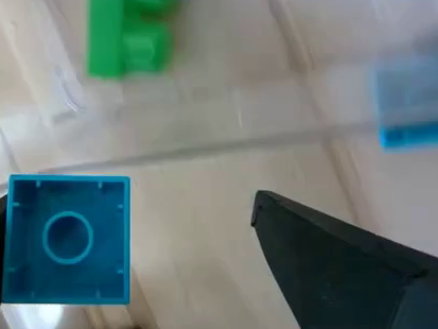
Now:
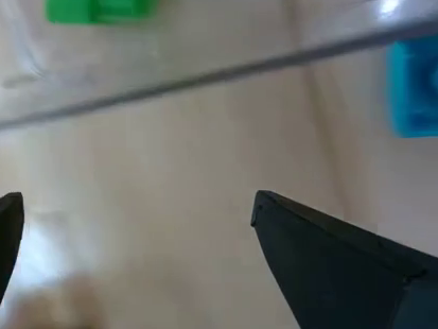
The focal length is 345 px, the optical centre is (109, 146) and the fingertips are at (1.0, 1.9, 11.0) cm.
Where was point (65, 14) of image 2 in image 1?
[101, 69]
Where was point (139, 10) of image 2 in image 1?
[157, 66]
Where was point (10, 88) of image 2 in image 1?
[56, 124]
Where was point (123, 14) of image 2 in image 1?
[146, 70]
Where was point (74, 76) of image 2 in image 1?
[110, 114]
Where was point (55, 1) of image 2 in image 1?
[94, 58]
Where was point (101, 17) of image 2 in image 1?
[129, 72]
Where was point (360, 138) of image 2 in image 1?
[354, 148]
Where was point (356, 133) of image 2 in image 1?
[351, 144]
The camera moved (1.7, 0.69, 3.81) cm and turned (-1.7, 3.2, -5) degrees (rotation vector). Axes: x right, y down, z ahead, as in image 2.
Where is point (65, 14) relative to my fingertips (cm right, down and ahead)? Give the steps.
Match in image 1: (101, 69)
Lens distortion: small
With the camera's turn undone = (101, 69) rotated by (1.7, -3.2, 5) degrees = (89, 57)
Parallax in y = 57 - 14 = 43 px
Pixels from centre = 57 - 146 = -89 px
Depth = (focal length * move down - pixels from centre * move ahead) / parallax = (345 * 0.69 - (-89) * 3.81) / 43 = (238.05 - (-339.09)) / 43 = 577.14 / 43 = 13.4 cm
Right of the camera = (x - centre x) * depth / focal length = (65 - 109) * 13.4 / 345 = -1.7 cm
Down from the camera = (y - centre y) * depth / focal length = (14 - 146) * 13.4 / 345 = -5.1 cm
From the fingertips = (right, down, depth) - fingertips = (-1.7, -5.1, 13.4) - (1.0, 1.9, 11.0) = (-2.7, -7.0, 2.4) cm
Is that point where the fingertips would close? no
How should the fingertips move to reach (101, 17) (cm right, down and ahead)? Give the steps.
Match in image 1: (129, 72)
Lens distortion: small
With the camera's turn undone = (129, 72) rotated by (1.7, -3.2, 5) degrees = (117, 63)
Parallax in y = 63 - 17 = 46 px
Pixels from centre = 63 - 146 = -83 px
Depth = (focal length * move down - pixels from centre * move ahead) / parallax = (345 * 0.69 - (-83) * 3.81) / 46 = (238.05 - (-316.23)) / 46 = 554.28 / 46 = 12.0 cm
Right of the camera = (x - centre x) * depth / focal length = (101 - 109) * 12.0 / 345 = -0.3 cm
Down from the camera = (y - centre y) * depth / focal length = (17 - 146) * 12.0 / 345 = -4.5 cm
From the fingertips = (right, down, depth) - fingertips = (-0.3, -4.5, 12.0) - (1.0, 1.9, 11.0) = (-1.3, -6.4, 1.0) cm
Is that point where the fingertips would close? no
